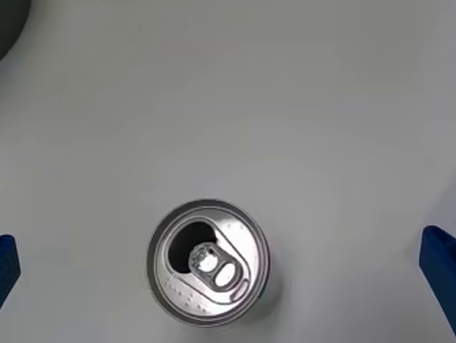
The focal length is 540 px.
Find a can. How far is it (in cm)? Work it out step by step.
Location: (200, 261)
Edge pixels: (208, 200), (208, 325)
Size in pixels = 325 - 200 = 125 px
Physical size ≈ 5.1 cm
Distance from the camera = focal length * physical size / size in pixels = 540 * 5.1 / 125 = 22.0 cm
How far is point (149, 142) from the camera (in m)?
0.364
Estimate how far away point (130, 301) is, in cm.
32.6
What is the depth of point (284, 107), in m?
0.359
